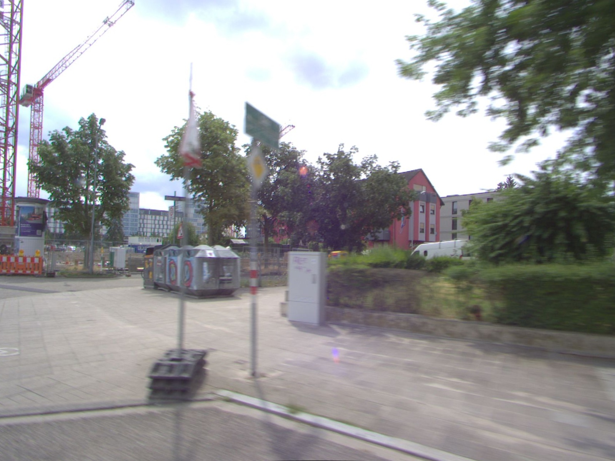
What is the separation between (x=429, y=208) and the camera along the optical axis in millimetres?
55437

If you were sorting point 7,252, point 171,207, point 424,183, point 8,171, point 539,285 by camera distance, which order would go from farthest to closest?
point 424,183 → point 8,171 → point 7,252 → point 171,207 → point 539,285

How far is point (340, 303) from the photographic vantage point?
26.5ft

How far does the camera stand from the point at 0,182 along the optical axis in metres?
29.5

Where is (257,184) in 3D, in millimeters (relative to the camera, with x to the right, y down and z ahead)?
(-655, -580, 5004)

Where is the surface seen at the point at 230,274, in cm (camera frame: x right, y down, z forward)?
(-248, 137, 1211)

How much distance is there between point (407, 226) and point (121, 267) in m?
39.5

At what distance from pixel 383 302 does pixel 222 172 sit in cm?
1134

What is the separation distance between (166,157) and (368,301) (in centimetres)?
1219

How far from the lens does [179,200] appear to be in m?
17.4

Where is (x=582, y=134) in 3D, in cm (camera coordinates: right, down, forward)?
(482, -163, 657)

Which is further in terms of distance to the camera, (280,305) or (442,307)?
(280,305)

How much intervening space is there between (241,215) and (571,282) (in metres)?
13.7

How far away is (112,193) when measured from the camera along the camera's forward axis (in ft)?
79.8

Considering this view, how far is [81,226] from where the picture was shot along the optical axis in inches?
928

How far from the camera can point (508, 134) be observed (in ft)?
18.9

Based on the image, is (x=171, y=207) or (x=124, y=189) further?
(x=124, y=189)

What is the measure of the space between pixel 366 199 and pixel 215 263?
1454cm

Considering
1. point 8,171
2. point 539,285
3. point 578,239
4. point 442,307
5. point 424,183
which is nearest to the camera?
point 539,285

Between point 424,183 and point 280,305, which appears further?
point 424,183

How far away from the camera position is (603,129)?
252 inches

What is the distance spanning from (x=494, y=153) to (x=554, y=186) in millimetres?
4829

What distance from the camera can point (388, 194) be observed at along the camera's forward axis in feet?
65.6
